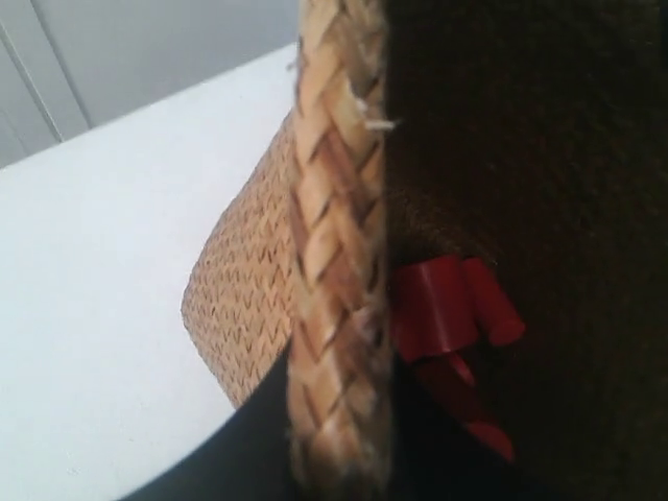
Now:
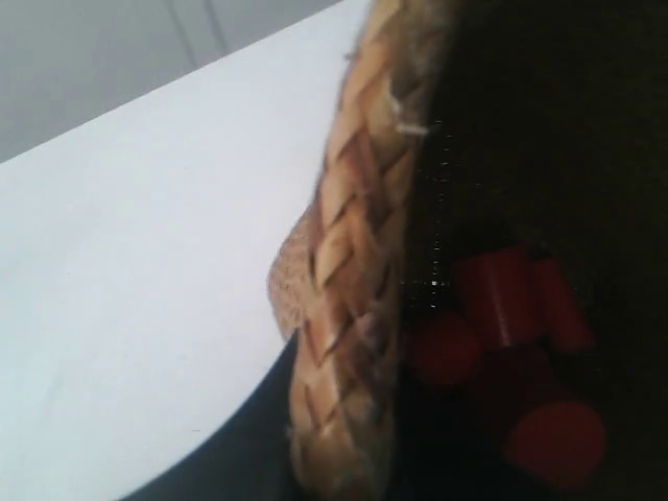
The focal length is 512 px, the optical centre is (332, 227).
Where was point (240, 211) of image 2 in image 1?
[117, 295]
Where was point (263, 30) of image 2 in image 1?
[135, 102]
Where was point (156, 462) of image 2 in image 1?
out of view
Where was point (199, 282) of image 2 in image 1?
[69, 384]
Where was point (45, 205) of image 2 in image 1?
out of view
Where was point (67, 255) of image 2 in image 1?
out of view
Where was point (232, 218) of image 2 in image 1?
[107, 304]
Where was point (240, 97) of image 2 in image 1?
[111, 171]
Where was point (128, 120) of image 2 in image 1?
out of view
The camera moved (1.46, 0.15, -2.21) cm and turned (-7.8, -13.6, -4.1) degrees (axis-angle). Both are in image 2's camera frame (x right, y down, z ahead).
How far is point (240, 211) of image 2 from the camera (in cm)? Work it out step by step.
Match in image 1: (117, 295)
Lens distortion: small
With the camera's turn undone = (117, 295) rotated by (7.8, 13.6, 4.1) degrees = (249, 212)
Parallax in x = 249 - 240 = 9 px, too small to triangulate
Depth: about 51.8 cm
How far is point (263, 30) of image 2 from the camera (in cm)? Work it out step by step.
Match in image 1: (135, 102)
Lens distortion: small
With the camera's turn undone = (135, 102) rotated by (7.8, 13.6, 4.1) degrees = (271, 25)
Parallax in x = 271 - 263 = 8 px, too small to triangulate
Depth: about 65.8 cm
